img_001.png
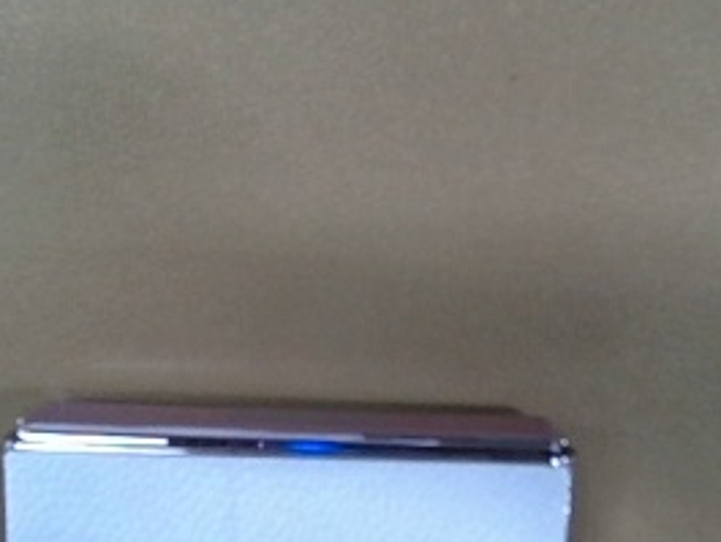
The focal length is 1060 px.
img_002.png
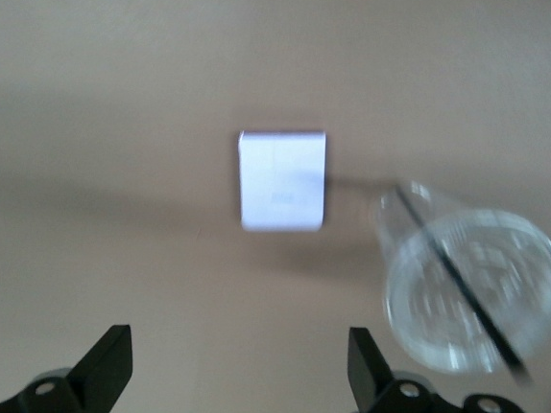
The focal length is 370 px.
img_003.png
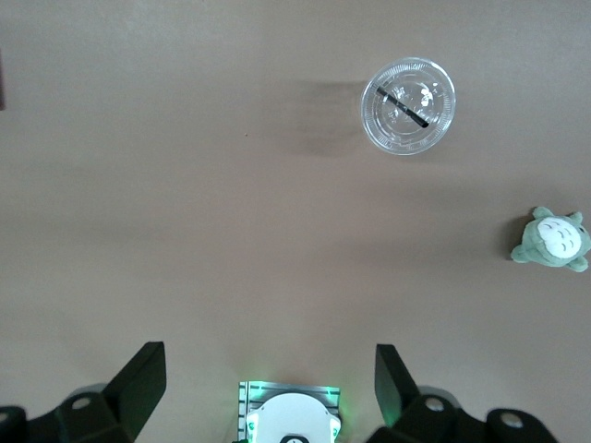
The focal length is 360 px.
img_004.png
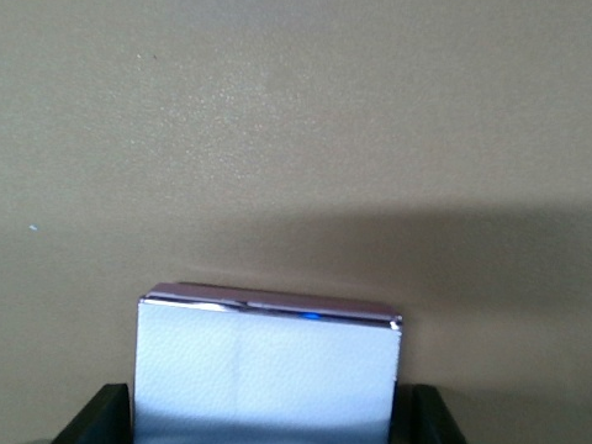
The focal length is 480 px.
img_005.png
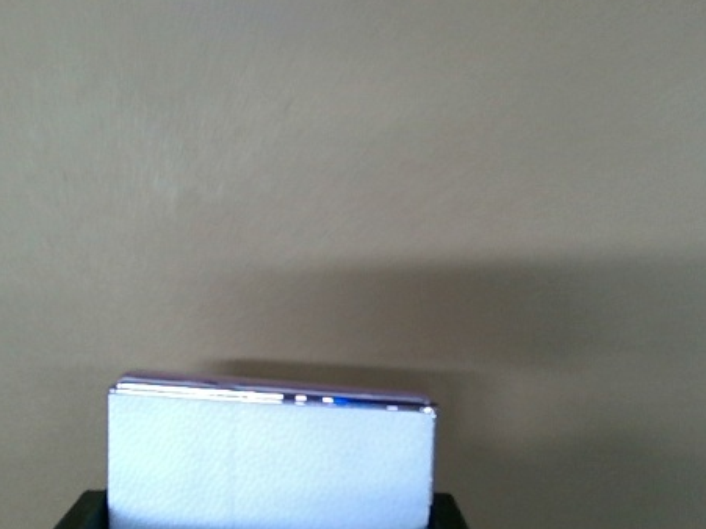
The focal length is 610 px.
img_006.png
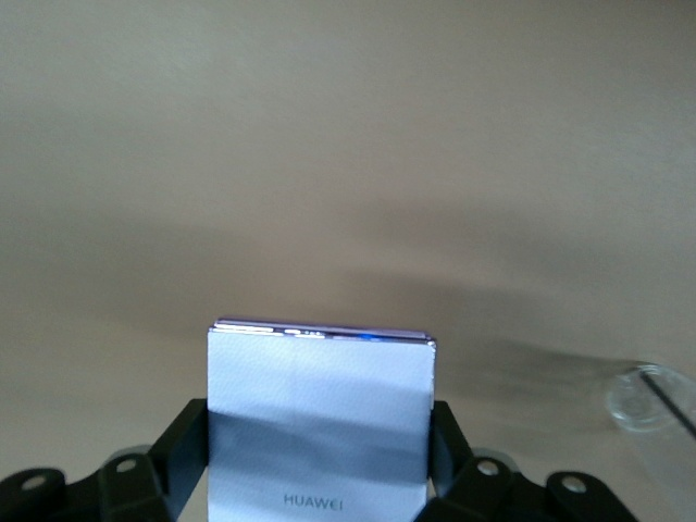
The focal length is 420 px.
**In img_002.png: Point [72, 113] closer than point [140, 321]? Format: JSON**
{"answer": true}

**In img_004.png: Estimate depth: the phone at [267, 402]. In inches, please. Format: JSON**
{"answer_in": 5.1}

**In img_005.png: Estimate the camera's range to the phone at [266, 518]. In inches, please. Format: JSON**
{"answer_in": 5.1}

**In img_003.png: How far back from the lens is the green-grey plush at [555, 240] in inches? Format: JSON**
{"answer_in": 19.9}

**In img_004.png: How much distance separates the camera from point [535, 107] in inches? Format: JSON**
{"answer_in": 5.1}

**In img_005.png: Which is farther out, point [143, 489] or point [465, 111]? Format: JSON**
{"answer": "point [465, 111]"}

